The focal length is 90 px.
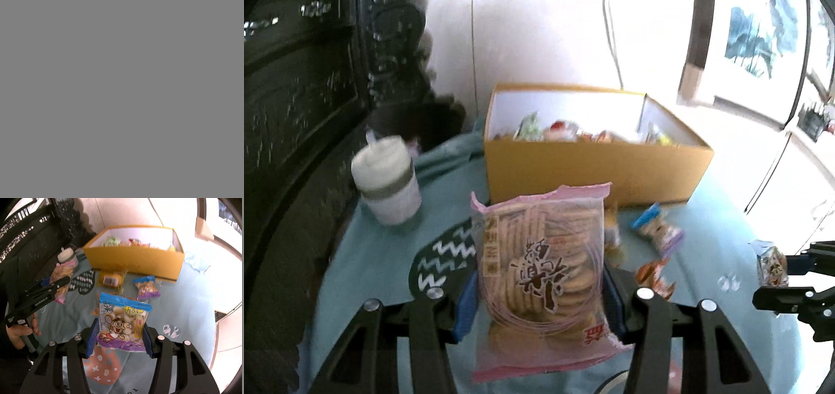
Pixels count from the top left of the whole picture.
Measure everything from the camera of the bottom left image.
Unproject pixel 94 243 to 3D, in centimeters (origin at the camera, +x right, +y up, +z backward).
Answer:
(-10.4, 21.8, -32.3)

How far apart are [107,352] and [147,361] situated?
0.331 feet

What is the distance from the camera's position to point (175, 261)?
0.199 meters

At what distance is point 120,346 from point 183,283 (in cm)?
28.4

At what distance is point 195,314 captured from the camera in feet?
0.648

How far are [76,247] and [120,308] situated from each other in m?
0.553

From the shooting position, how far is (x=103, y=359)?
7.46 inches

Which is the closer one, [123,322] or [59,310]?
[123,322]

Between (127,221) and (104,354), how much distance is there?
1.766 feet

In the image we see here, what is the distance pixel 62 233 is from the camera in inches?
14.48

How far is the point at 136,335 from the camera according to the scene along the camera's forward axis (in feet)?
0.321

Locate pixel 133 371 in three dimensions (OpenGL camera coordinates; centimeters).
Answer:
(3.2, -17.3, -16.1)

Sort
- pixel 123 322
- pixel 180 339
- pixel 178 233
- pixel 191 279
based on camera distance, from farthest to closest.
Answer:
1. pixel 178 233
2. pixel 191 279
3. pixel 180 339
4. pixel 123 322

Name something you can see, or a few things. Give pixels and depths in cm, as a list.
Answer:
- blue-and-purple snack bag (147, 288): 25.4 cm
- barcode (111, 280): 27.4 cm

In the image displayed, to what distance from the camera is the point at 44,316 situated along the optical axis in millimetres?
298

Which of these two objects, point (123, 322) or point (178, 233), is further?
point (178, 233)

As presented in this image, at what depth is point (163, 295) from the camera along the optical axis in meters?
0.254

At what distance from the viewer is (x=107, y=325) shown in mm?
102
